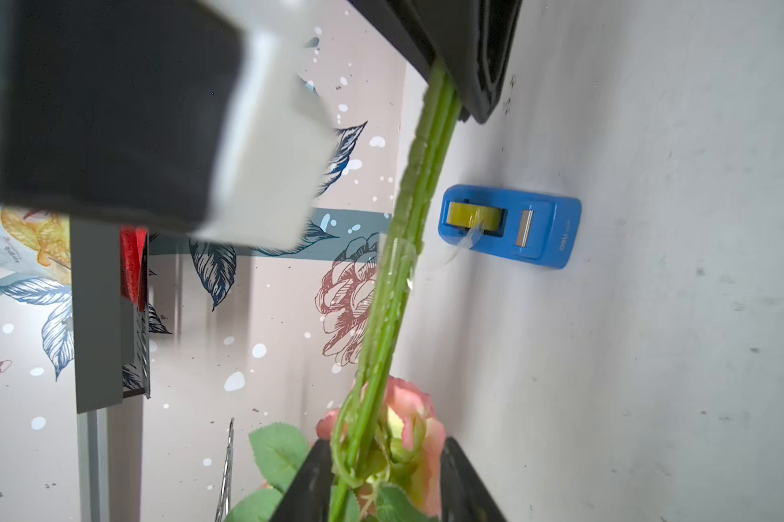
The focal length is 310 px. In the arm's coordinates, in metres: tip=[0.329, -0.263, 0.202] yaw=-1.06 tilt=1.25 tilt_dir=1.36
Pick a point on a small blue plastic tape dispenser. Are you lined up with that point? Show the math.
Small blue plastic tape dispenser: pixel (551, 231)
Where the gripper would land if lowered straight down: (700, 401)
Gap right in the picture ≈ -0.056 m
Gap up in the picture ≈ 0.105 m
Picture right, in the arm's axes = (cos(yaw), sin(yaw)) = (cos(-1.06), sin(-1.06)) = (0.489, -0.872)
Picture up, in the arm's axes = (-sin(yaw), cos(yaw)) = (0.872, 0.489)
Move = gap right × picture right + gap up × picture up = -0.056 × (0.489, -0.872) + 0.105 × (0.872, 0.489) = (0.064, 0.100) m
New position = tip + move = (0.329, -0.263) + (0.064, 0.100) = (0.393, -0.163) m
Distance to move = √(0.064² + 0.100²) = 0.119 m
Lined up (within 0.02 m)? 0.119 ≥ 0.02, so no
